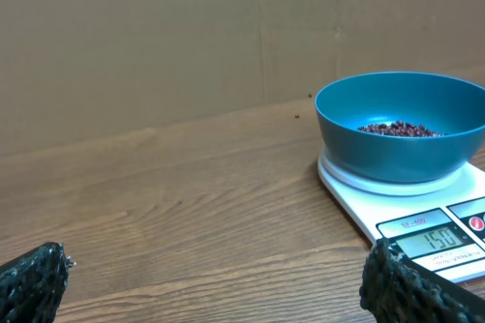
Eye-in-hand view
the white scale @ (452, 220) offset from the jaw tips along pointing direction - 16 cm
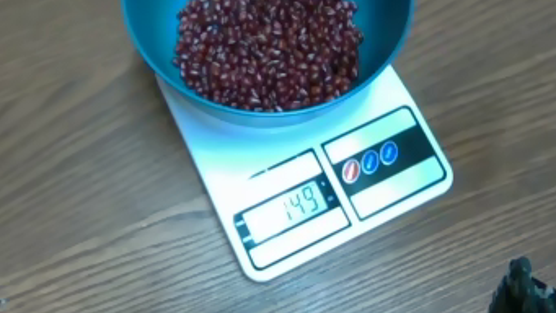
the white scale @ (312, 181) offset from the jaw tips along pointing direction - 22 cm
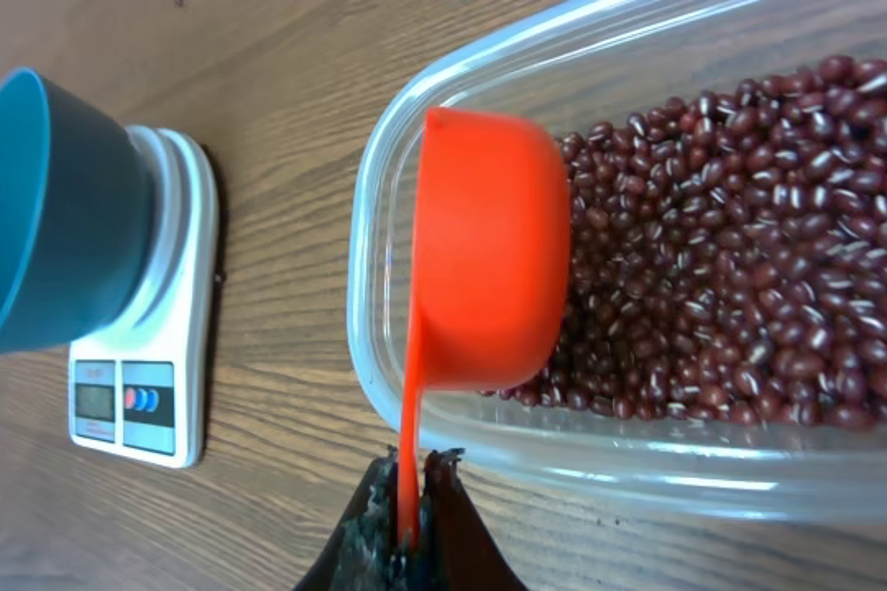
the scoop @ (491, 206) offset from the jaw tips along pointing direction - 2 cm
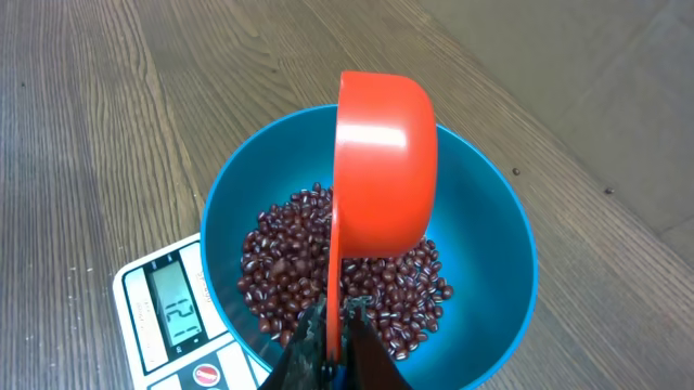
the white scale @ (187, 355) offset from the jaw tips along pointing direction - 7 cm
